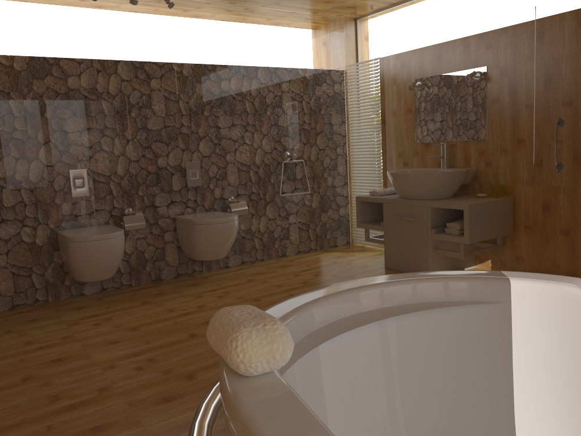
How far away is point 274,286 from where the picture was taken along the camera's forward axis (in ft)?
12.5

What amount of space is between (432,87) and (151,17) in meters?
2.25

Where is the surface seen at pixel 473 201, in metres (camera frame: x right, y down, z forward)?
(1.26, -0.11, 3.56)

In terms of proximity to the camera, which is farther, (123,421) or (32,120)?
(32,120)

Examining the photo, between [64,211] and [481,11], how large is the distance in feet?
11.1

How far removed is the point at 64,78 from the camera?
3.64 metres

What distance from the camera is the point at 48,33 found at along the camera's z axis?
3558 millimetres

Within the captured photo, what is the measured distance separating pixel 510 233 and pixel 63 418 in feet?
10.0

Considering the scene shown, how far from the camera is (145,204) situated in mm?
4030

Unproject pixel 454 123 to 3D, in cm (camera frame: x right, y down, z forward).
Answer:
(128, -74, 403)

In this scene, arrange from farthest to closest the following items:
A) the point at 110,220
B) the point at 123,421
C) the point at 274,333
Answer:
the point at 110,220 → the point at 123,421 → the point at 274,333

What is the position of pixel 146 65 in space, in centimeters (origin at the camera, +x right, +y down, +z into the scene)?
(-109, -116, 395)

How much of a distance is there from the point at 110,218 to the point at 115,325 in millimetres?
1028

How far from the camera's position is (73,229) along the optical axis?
373 cm

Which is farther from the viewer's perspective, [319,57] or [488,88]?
[319,57]

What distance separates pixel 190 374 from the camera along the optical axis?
2.38 m

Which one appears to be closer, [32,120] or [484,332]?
[484,332]

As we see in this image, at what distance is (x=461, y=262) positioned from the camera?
3.94 m

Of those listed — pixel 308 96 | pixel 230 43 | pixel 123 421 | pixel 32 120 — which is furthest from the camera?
pixel 308 96

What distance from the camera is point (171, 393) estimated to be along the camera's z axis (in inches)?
86.9

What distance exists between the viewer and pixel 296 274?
4151mm

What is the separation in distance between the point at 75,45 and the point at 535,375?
360 cm

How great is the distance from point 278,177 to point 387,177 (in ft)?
3.25
